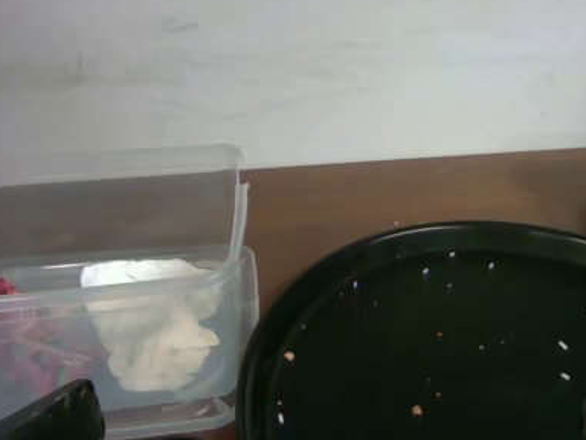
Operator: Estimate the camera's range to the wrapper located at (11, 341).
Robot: Roughly 26.1 cm.
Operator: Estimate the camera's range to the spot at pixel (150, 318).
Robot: Roughly 26.0 cm.
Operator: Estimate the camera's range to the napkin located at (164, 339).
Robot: Roughly 27.3 cm.
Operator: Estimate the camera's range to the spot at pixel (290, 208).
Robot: Roughly 54.1 cm.
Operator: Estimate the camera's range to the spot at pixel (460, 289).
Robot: Roughly 39.3 cm.
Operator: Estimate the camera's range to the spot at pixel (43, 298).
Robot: Roughly 24.6 cm.
